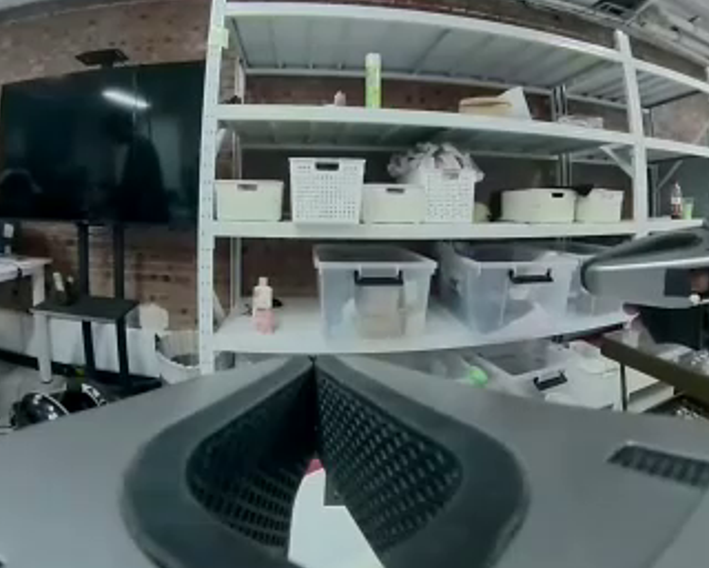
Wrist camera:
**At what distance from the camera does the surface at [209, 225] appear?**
1.086 m

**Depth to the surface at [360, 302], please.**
1.202 m

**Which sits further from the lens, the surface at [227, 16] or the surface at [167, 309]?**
the surface at [167, 309]

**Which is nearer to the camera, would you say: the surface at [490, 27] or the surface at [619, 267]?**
the surface at [619, 267]

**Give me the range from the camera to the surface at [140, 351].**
1.772 m

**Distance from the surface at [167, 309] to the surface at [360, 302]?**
1.223 m

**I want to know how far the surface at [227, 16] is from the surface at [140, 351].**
1.836 m

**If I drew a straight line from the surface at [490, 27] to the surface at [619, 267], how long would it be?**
1.388 m

